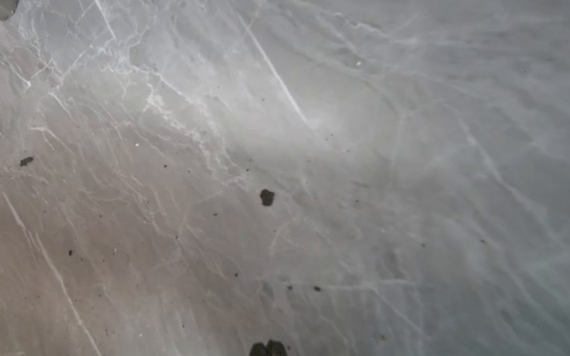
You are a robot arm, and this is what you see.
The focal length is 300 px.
**Question:** How far into the scene is point x=40, y=267, counting from the camera?
**Answer:** 16.0 centimetres

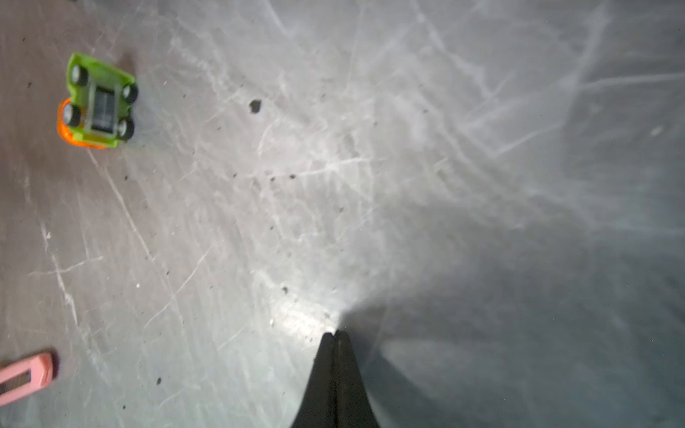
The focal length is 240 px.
**Question:** How far into the scene is point x=437, y=33, counting from the camera?
**Answer:** 8.8 centimetres

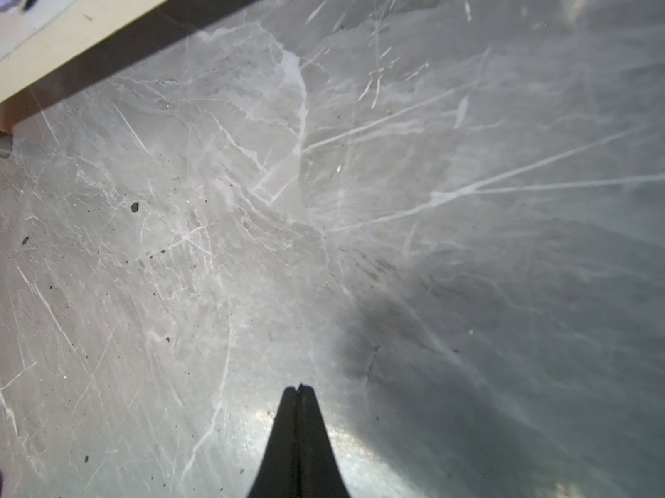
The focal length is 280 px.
**Question:** How far into the scene is point x=187, y=410, counting from the camera?
**Answer:** 14.4 centimetres

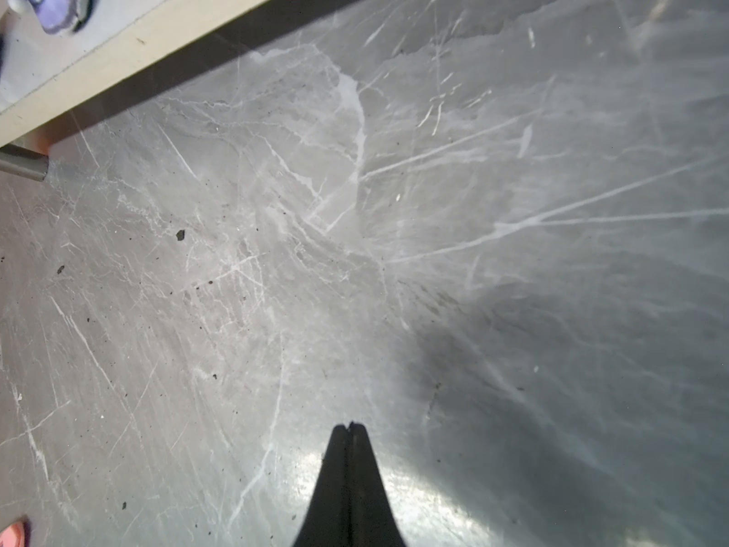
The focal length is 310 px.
**Question:** How far into the scene is point x=404, y=206, counting from the camera?
**Answer:** 12.9 centimetres

